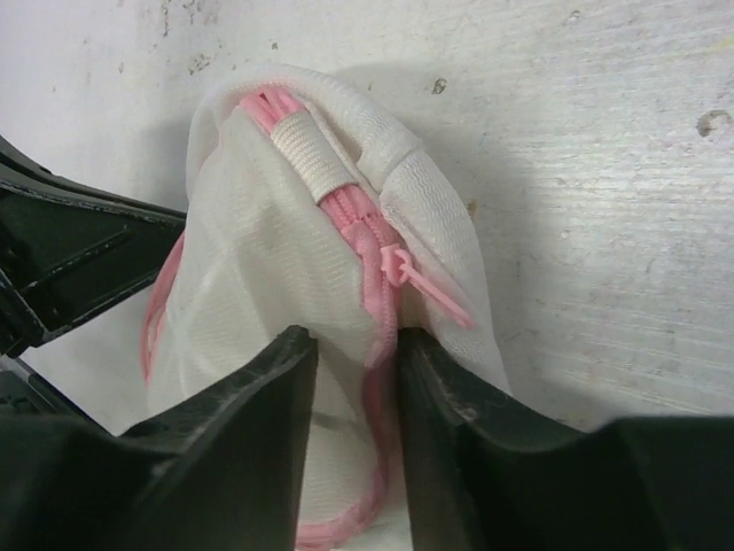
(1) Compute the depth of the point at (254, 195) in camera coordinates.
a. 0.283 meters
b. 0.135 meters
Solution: b.
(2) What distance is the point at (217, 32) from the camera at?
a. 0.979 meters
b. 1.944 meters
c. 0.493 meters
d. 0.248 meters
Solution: d.
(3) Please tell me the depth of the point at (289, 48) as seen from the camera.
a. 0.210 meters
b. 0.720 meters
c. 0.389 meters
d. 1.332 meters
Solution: a.
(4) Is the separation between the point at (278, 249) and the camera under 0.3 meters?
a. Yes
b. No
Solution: a.
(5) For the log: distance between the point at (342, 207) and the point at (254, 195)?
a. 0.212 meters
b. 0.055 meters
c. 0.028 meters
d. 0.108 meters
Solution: c.
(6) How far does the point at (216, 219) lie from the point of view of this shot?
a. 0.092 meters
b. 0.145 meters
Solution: b.
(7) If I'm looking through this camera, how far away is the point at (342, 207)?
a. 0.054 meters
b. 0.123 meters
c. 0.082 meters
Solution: b.
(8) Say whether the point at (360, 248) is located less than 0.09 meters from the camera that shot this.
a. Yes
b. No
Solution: b.
